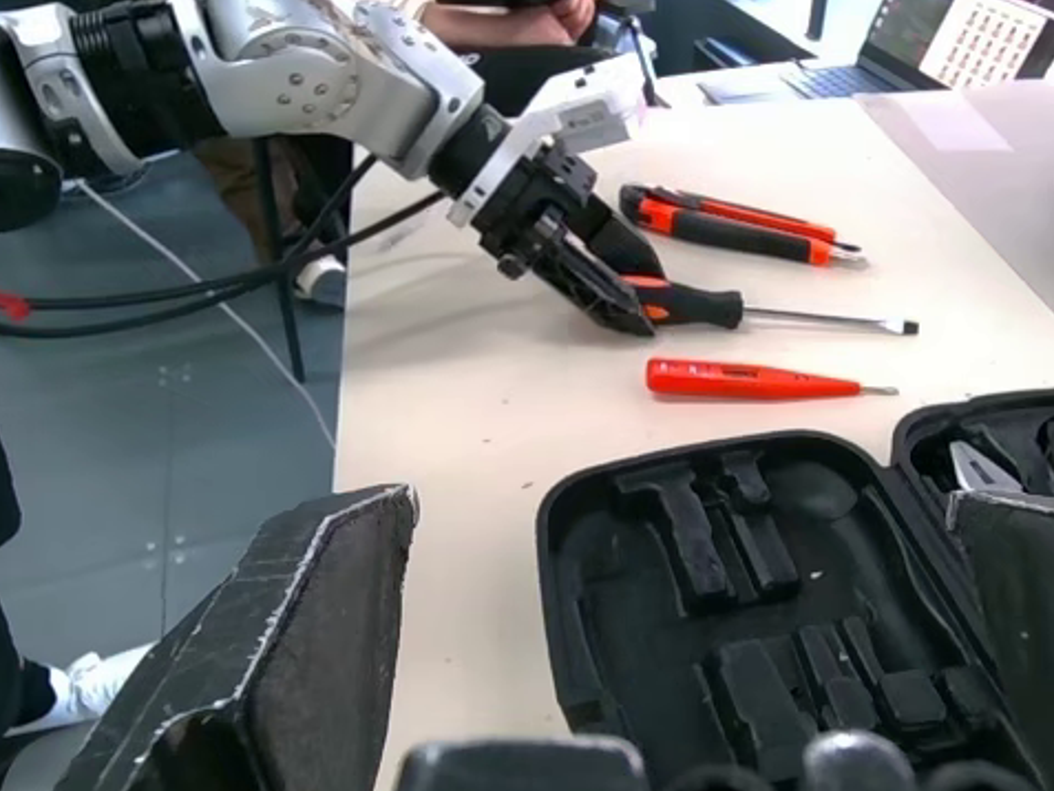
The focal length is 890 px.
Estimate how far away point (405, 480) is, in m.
0.39
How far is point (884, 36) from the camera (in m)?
1.14
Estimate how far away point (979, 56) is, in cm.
100.8
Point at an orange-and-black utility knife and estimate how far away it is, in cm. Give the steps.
Location: (694, 217)
Edges: (621, 201), (862, 257)
Span in pixels = sqrt((862 - 621)^2 + (257 - 201)^2) = 247 px
True span ≈ 14.8 cm
Depth = focal length * true span / span in pixels = 890 * 14.8 / 247 = 53.3 cm
